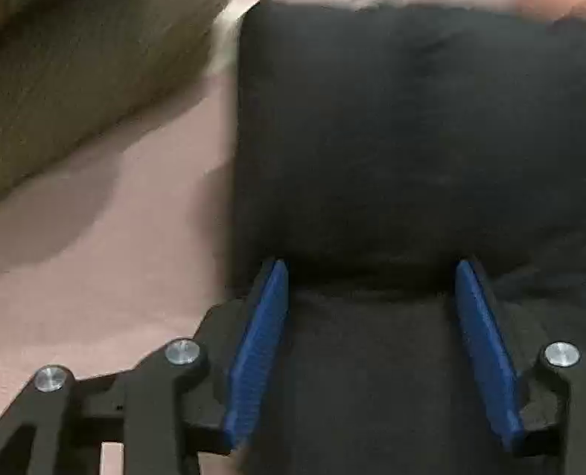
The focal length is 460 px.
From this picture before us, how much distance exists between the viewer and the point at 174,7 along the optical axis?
16.6 cm

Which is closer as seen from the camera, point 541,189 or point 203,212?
point 541,189

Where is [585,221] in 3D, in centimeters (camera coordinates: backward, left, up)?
(-11.8, -8.8, 0.2)

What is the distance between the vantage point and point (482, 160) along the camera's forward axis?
12.0cm

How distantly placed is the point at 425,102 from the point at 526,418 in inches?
3.74

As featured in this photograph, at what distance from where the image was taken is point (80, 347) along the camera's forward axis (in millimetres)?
139

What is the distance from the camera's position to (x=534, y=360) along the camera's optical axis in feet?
0.23

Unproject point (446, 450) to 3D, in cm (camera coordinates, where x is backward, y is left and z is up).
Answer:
(-10.0, -3.5, -5.4)

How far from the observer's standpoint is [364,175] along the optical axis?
0.411ft

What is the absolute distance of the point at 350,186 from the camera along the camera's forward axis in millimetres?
126

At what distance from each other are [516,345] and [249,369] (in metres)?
0.05

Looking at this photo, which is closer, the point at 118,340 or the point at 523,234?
the point at 523,234

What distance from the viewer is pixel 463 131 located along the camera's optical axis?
122mm

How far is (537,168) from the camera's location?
0.12 m

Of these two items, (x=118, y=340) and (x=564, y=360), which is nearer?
(x=564, y=360)

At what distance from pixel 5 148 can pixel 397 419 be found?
6.41 inches

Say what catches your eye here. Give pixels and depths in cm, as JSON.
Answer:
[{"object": "pink cover", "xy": [84, 273], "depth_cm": 15.4}]

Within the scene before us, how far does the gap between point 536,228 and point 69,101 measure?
169 millimetres
